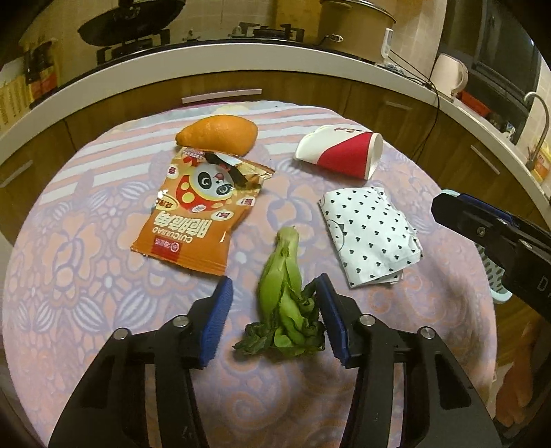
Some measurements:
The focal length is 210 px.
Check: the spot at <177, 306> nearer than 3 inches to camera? Nope
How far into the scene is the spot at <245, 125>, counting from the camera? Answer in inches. It's 8.0 inches away.
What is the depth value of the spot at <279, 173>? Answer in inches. Maybe 7.9 inches.
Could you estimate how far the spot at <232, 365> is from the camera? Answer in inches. Close to 3.9 inches.
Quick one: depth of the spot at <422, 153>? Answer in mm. Somewhere near 656 millimeters.
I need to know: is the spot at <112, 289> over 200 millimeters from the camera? Nope
